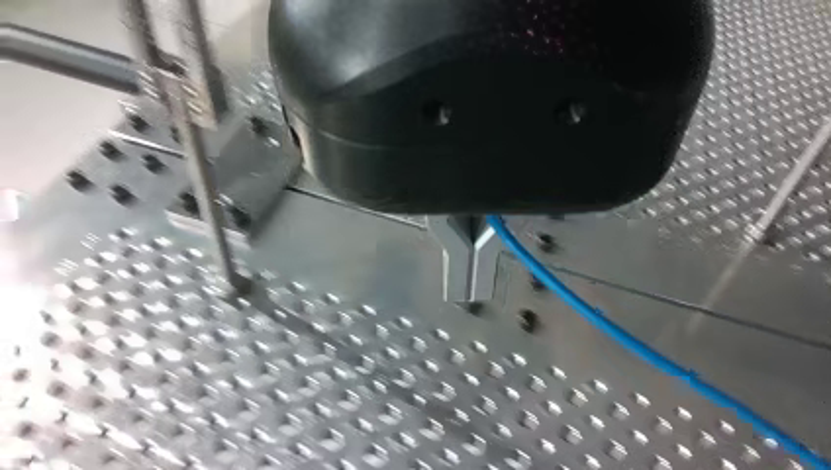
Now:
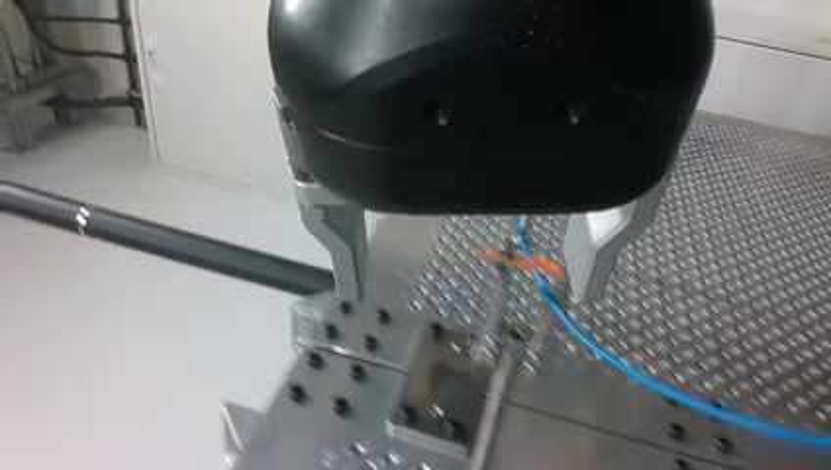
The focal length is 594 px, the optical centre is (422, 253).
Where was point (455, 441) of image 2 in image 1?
[234, 228]
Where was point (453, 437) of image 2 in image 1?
[233, 224]
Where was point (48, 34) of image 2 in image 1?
out of view
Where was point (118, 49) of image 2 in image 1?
out of view
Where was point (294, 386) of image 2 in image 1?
[72, 171]
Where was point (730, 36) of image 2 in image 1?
out of view
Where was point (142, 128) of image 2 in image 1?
out of view
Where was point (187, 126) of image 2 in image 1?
out of view
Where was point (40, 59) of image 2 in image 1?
out of view
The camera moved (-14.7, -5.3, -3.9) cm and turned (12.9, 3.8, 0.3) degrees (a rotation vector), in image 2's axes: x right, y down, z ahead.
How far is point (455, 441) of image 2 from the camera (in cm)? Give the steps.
Match in image 1: (234, 228)
Lens distortion: small
With the camera's turn undone = (234, 228) rotated by (-12.9, -3.8, -0.3) degrees = (186, 365)
Parallax in x = 186 - 455 = -269 px
Pixels from centre = 186 - 422 = -236 px
Depth = (focal length · move right - pixels from centre · move ahead) / parallax = (594 · (-14.7) - (-236) · (-3.9)) / (-269) = (-8731.8 - 920.4) / (-269) = -9652.2 / (-269) = 35.9 cm
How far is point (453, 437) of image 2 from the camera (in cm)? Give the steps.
Match in image 1: (233, 224)
Lens distortion: small
With the camera's turn undone = (233, 224) rotated by (-12.9, -3.8, -0.3) degrees = (185, 361)
Parallax in x = 185 - 453 = -268 px
Pixels from centre = 185 - 422 = -237 px
Depth = (focal length · move right - pixels from centre · move ahead) / parallax = (594 · (-14.7) - (-237) · (-3.9)) / (-268) = (-8731.8 - 924.3) / (-268) = -9656.1 / (-268) = 36.0 cm
